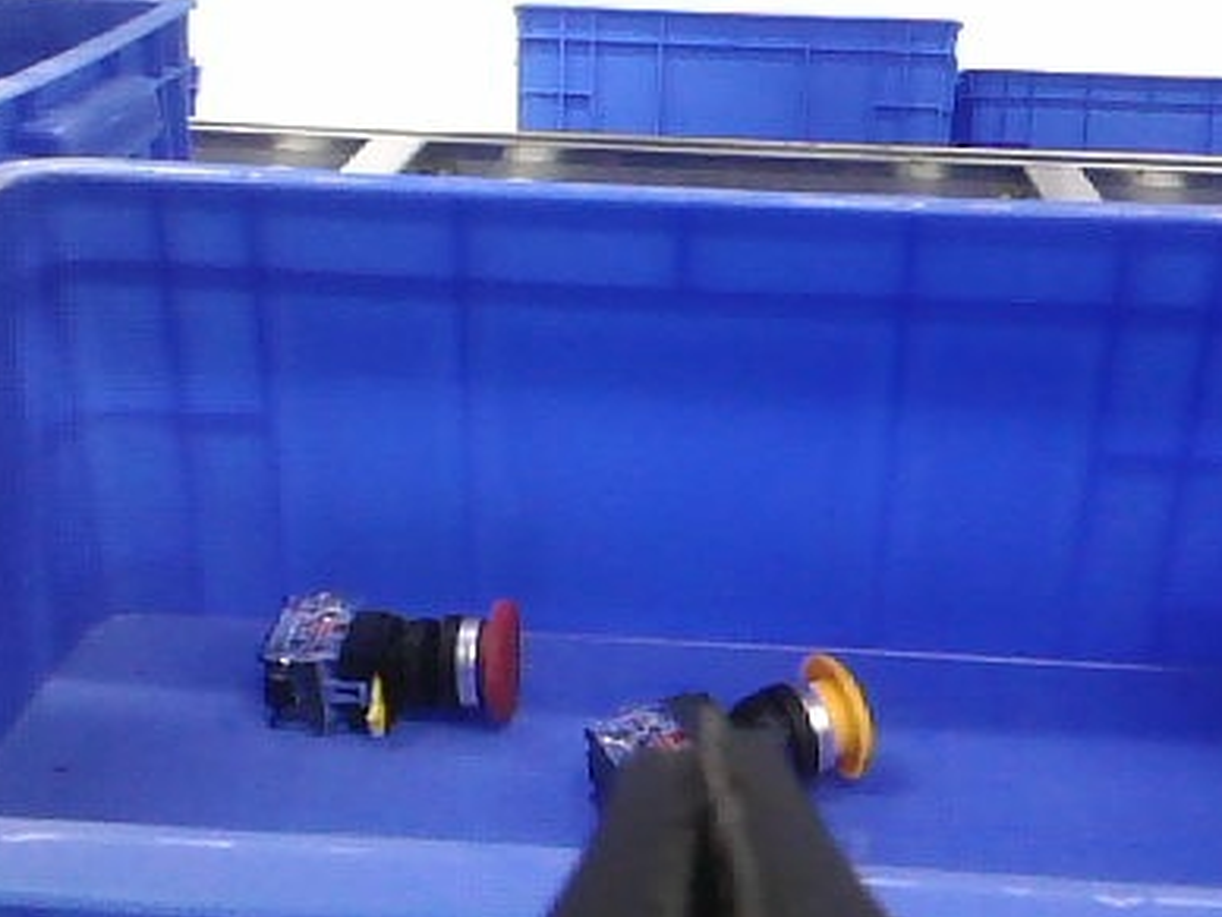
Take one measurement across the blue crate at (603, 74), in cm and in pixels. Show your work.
True span ≈ 41.6 cm
Opposite edges: (522, 68), (953, 83)
Span in the image = √((953 − 522)² + (83 − 68)²) = 431 px
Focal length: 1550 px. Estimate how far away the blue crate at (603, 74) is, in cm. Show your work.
Depth = focal length × true span ÷ span in the image = 1550 × 41.6 ÷ 431 = 149.6 cm
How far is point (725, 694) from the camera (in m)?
0.507
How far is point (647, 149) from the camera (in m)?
1.148
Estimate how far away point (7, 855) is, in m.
0.193
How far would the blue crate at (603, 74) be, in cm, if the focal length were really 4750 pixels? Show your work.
Depth = focal length × true span ÷ span in the image = 4750 × 41.6 ÷ 431 = 458.5 cm
